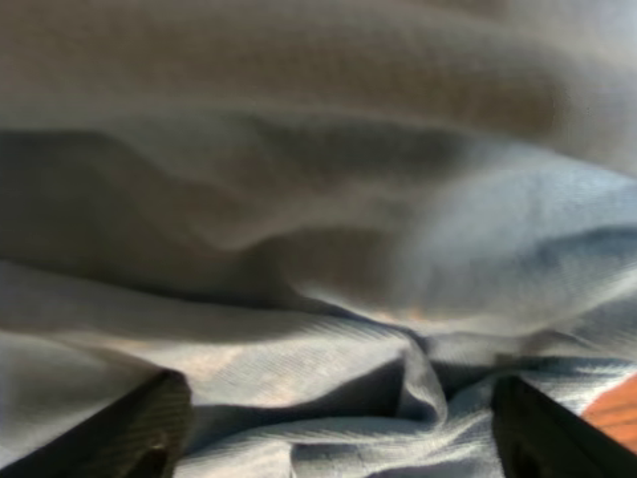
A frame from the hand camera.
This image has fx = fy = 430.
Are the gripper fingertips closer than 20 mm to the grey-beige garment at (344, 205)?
No
